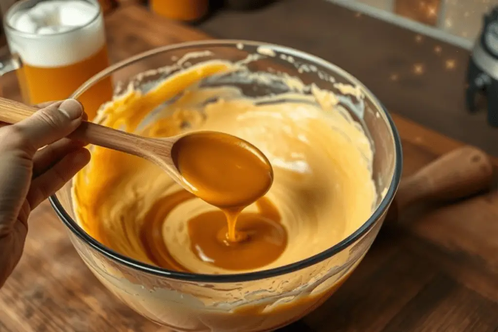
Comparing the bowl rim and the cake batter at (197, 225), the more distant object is the cake batter.
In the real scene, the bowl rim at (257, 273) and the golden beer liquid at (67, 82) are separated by 32.1 centimetres, point to point.
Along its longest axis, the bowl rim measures 21.4 centimetres.
